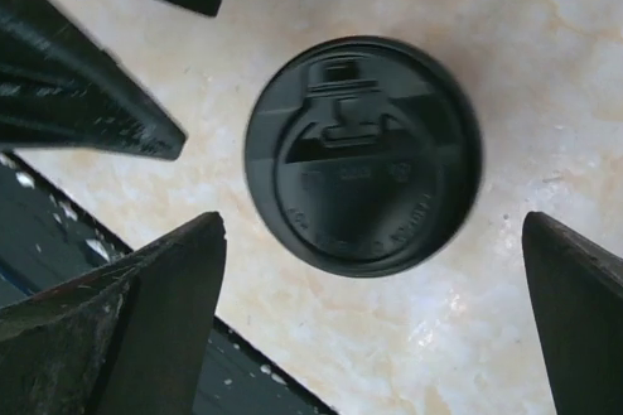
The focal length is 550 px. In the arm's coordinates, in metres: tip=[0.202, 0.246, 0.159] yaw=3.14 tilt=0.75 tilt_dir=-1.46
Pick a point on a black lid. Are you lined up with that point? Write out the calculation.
Black lid: at (363, 139)
Going straight down, the gripper lands at: (389, 190)
Gap right in the image ≈ -0.009 m
Gap up in the image ≈ 0.018 m
Image right, in the arm's axes = (cos(yaw), sin(yaw)) = (cos(3.14), sin(3.14)) = (-1.000, 0.002)
Image up, in the arm's axes = (-sin(yaw), cos(yaw)) = (-0.002, -1.000)
Move = gap right × image right + gap up × image up = -0.009 × (-1.000, 0.002) + 0.018 × (-0.002, -1.000) = (0.009, -0.018) m
Goal = tip + move = (0.202, 0.246) + (0.009, -0.018) = (0.211, 0.228) m
Distance to move = √(0.009² + (-0.018)²) = 0.02012 m
Lined up (within 0.02 m)? 0.02012 ≥ 0.02, so no
